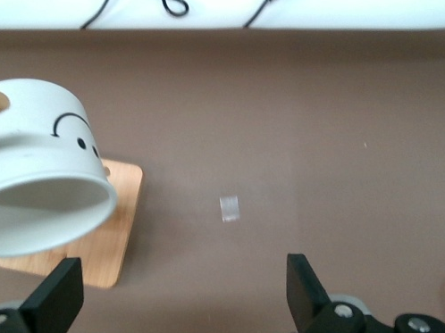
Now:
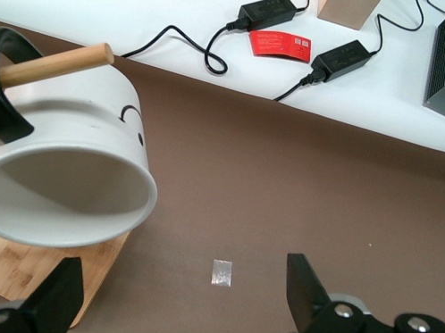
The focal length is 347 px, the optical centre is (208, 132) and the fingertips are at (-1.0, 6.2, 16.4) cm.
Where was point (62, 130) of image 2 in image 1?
out of view
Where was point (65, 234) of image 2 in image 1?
[55, 235]
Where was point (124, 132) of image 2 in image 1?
[60, 147]
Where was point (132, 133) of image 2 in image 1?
[69, 144]
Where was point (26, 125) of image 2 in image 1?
out of view
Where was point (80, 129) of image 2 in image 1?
[14, 164]
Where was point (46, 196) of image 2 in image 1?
[29, 207]
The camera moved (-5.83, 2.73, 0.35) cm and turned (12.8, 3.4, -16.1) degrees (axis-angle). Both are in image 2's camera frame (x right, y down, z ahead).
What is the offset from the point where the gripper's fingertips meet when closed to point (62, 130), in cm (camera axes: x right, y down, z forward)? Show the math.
In image 1: out of view, so can't triangulate
Depth ≈ 16.8 cm
Right of the camera = (x - centre x) · depth / focal length = (62 - 208) · 16.8 / 347 = -7.1 cm
Down from the camera = (y - centre y) · depth / focal length = (130 - 132) · 16.8 / 347 = -0.1 cm
From the fingertips = (right, down, depth) - fingertips = (-7.1, -0.1, 16.8) - (-1.0, 6.2, 16.4) = (-6.1, -6.3, 0.4) cm
If I closed now, would that point be between the fingertips? no
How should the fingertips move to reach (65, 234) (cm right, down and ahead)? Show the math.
In image 1: (55, 235)
Lens distortion: small
With the camera's turn undone = (55, 235) rotated by (-12.8, -3.4, 16.1) degrees = (-22, 273)
Parallax in x = -22 - 65 = -87 px
Pixels from centre = -22 - 208 = -230 px
Depth = (focal length · move right - pixels from centre · move ahead) / parallax = (347 · (-5.83) - (-230) · 0.35) / (-87) = (-2023.01 - (-80.5)) / (-87) = -1942.51 / (-87) = 22.3 cm
Right of the camera = (x - centre x) · depth / focal length = (65 - 208) · 22.3 / 347 = -9.2 cm
Down from the camera = (y - centre y) · depth / focal length = (234 - 132) · 22.3 / 347 = 6.6 cm
From the fingertips = (right, down, depth) - fingertips = (-9.2, 6.6, 22.3) - (-1.0, 6.2, 16.4) = (-8.2, 0.4, 5.9) cm
If I closed now, would that point be between the fingertips? no
